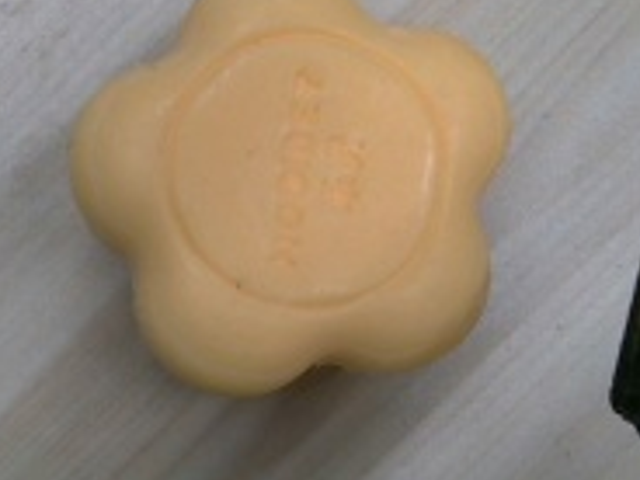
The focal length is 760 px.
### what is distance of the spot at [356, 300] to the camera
Relative to the camera, the spot at [356, 300] sits at a depth of 10.4 cm.

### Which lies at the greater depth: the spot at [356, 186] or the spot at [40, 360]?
Of the pair the spot at [356, 186] and the spot at [40, 360], the one farther out is the spot at [40, 360].

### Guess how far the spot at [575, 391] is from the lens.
The spot at [575, 391] sits 14.4 cm from the camera.

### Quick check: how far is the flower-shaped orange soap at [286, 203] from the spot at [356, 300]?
The 3D distance between the flower-shaped orange soap at [286, 203] and the spot at [356, 300] comes to 1.6 cm.

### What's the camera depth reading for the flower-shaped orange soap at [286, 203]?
Seen from the camera, the flower-shaped orange soap at [286, 203] lies at a depth of 10.3 cm.

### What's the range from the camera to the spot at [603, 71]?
The distance between the lens and the spot at [603, 71] is 15.1 cm.

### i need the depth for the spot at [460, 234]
Measured from the camera, the spot at [460, 234] is 10.8 cm away.

